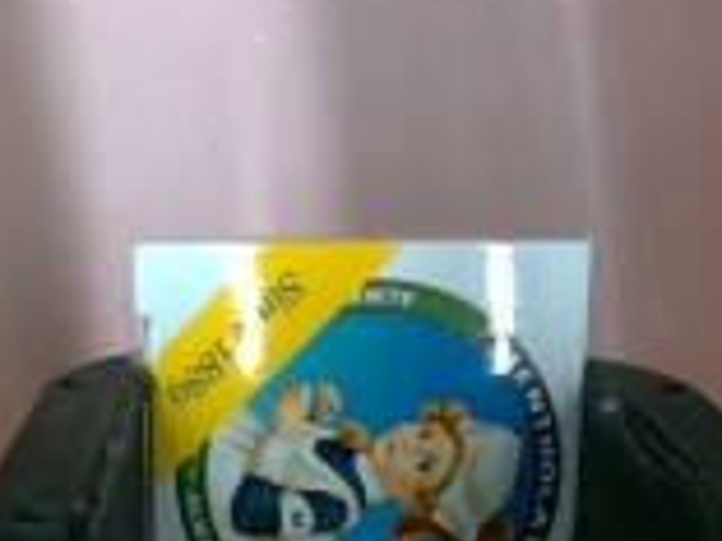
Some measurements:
> Less than 60 mm from the camera: is that where the small square packet at <358, 455> is? True or false?
false
> Less than 50 mm from the camera: is that where the spot at <367, 520> is? True or false?
false
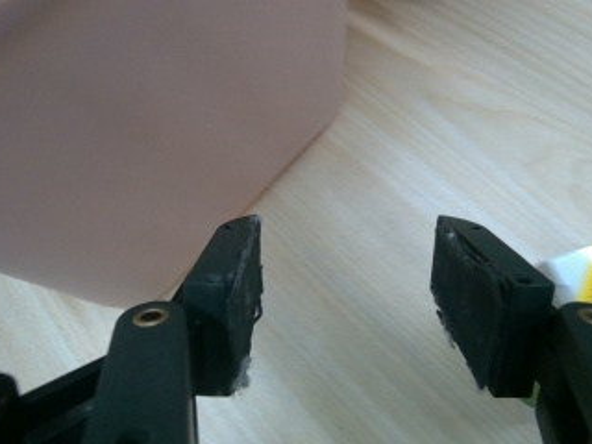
> Less than 90 mm from the camera: is that where the spot at <444, 111> is? True or false?
false
> Less than 240 mm from the camera: is that where the pink wall at <108, 139> is? True or false?
true
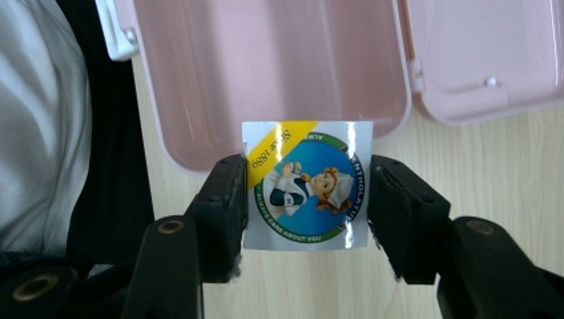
> Less than 60 mm from the camera: is that where the small square packet at <305, 184> is? True or false?
false
> Less than 440 mm from the camera: is that where the spot at <350, 25> is? True or false?
true
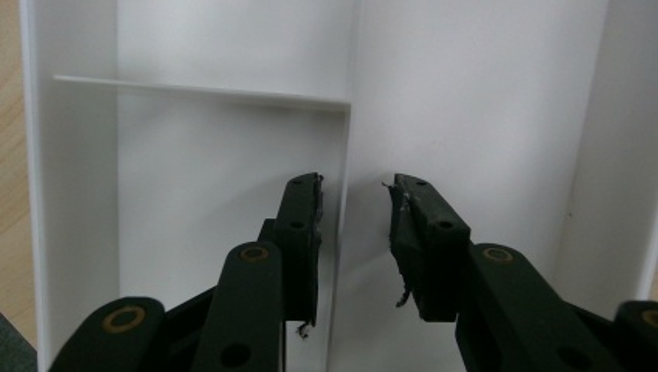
> Less than 60 mm from the camera: is that where the spot at <33, 278> is? True or false?
false
> Less than 60 mm from the camera: is that where the spot at <34, 28> is? True or false?
false
